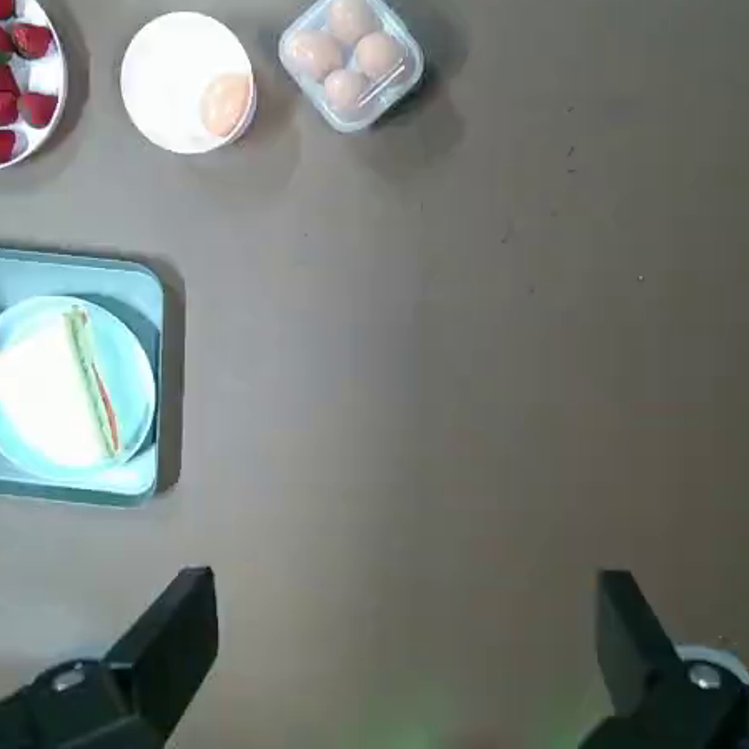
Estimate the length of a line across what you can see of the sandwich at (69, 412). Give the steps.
True size ≈ 13.4 cm
Opposite edges: (20, 339), (102, 461)
Apparent size = √((102 - 20)² + (461 - 339)²) = 147 px
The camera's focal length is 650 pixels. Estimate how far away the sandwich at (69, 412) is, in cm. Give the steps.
Depth = focal length × true size / apparent size = 650 × 13.4 / 147 = 59.3 cm
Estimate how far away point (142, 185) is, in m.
0.619
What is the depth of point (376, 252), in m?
0.619
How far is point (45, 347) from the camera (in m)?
0.585
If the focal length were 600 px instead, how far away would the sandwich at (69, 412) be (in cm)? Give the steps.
Depth = focal length × true size / apparent size = 600 × 13.4 / 147 = 54.7 cm
